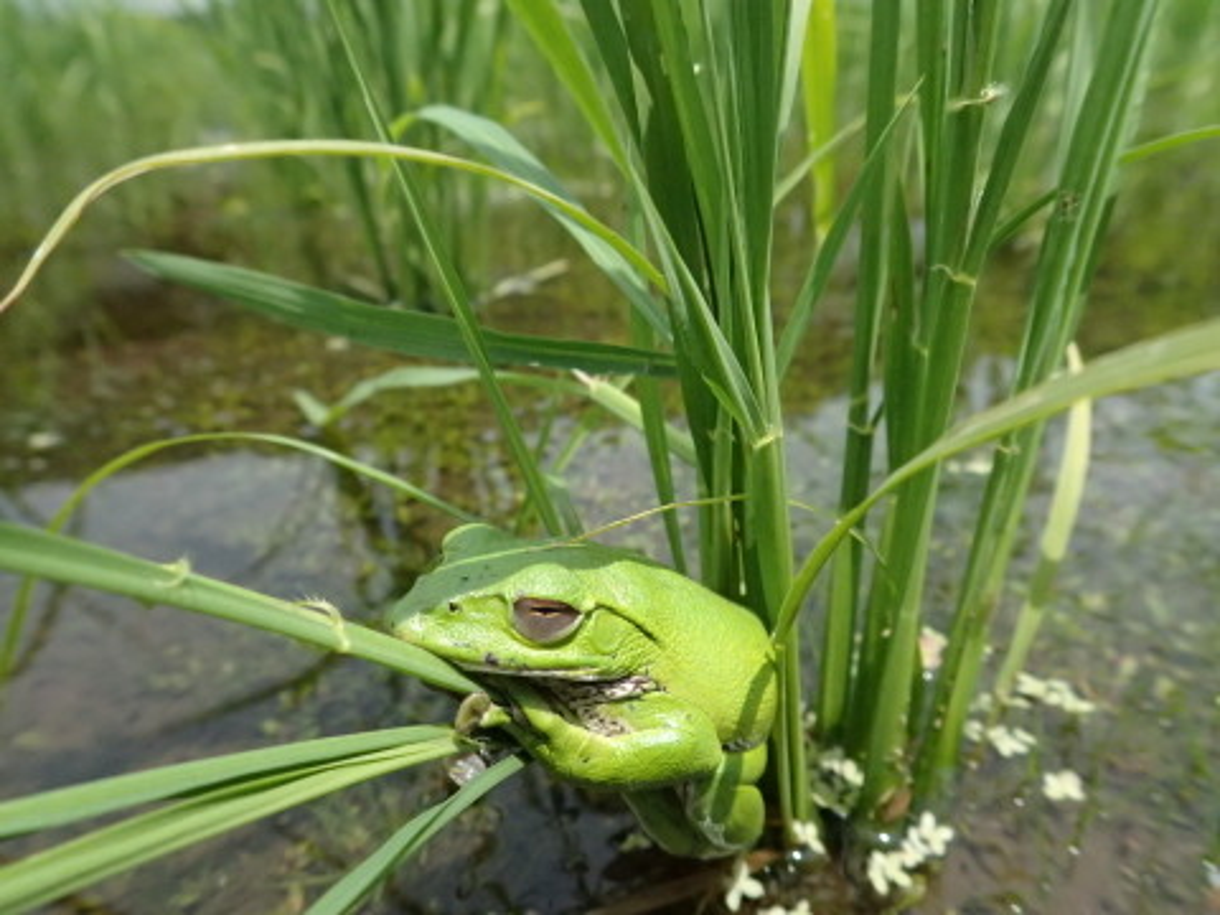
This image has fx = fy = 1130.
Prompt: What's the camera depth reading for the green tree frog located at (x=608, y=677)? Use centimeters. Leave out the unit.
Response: 15.2

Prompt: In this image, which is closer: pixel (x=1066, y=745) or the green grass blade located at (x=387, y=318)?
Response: green grass blade located at (x=387, y=318)

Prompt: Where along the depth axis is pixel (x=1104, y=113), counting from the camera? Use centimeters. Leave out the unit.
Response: 14.8

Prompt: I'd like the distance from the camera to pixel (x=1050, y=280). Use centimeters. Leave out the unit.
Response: 16.1

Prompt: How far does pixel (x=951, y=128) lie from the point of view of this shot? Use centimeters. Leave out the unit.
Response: 14.0

